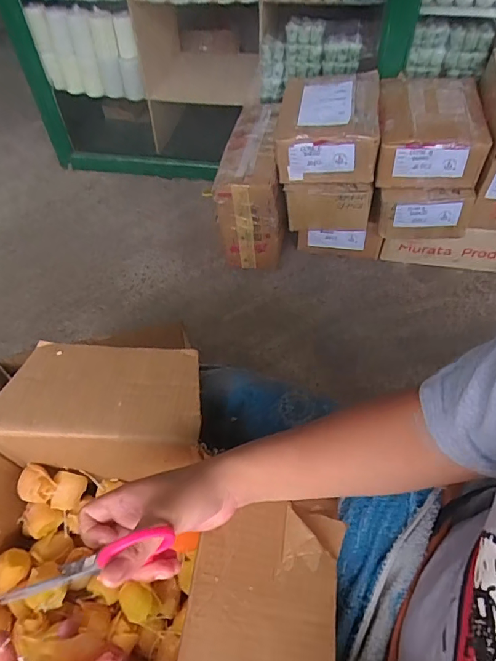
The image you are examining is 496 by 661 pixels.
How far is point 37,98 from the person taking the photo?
1.49m

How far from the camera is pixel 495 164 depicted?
45.99 inches

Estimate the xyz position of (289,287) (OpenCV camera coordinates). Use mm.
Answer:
(128, -132, 1360)

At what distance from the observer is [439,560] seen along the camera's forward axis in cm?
36.8

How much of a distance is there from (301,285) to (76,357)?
0.95 m

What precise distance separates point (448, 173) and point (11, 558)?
1287 millimetres

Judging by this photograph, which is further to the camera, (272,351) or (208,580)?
(272,351)

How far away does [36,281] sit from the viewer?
138.7 cm

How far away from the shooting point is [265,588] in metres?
0.35

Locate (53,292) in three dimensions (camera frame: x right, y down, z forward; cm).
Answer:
(-60.2, -11.7, 136.1)

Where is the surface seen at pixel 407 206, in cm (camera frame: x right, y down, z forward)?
(42.9, -33.3, 118.4)

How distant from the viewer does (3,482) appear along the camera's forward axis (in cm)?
48.4

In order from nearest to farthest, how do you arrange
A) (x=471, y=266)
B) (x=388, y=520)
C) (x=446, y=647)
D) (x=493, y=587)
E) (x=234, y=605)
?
1. (x=493, y=587)
2. (x=446, y=647)
3. (x=234, y=605)
4. (x=388, y=520)
5. (x=471, y=266)

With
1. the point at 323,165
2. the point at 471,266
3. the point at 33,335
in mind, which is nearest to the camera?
the point at 323,165

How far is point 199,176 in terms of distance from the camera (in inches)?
63.05

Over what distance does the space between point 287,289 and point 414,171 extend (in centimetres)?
48.0

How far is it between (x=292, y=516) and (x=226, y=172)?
0.96 meters

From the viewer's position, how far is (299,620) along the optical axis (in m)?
0.34

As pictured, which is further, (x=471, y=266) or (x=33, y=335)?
(x=471, y=266)

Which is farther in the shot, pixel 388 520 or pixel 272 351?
pixel 272 351

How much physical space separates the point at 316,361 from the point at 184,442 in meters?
0.81

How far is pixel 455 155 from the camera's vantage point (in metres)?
1.17

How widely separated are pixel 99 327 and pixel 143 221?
43.7 cm
